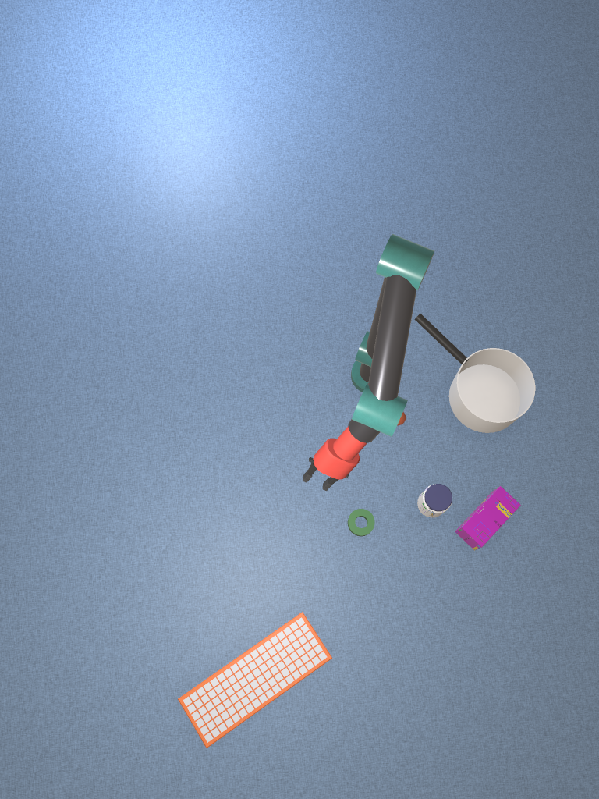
- Where along the depth axis is the box at (487, 518), counting from the camera? In feet, please.
- About 6.1 feet.
- Depth estimate for the jar at (434, 500), please. In feet, please.
- About 6.1 feet.
- Depth estimate for the surface at (334, 380), please. In feet, please.
- About 6.7 feet.
- At what distance from the camera does the keyboard at (254, 680) appear? In feet, please.
- About 6.0 feet.
- Let me know the depth of the pot at (487, 385). In feet, please.
- About 6.7 feet.
- How far is the surface at (0, 648) to the keyboard at (254, 680)? In feet, please.
- About 2.0 feet.
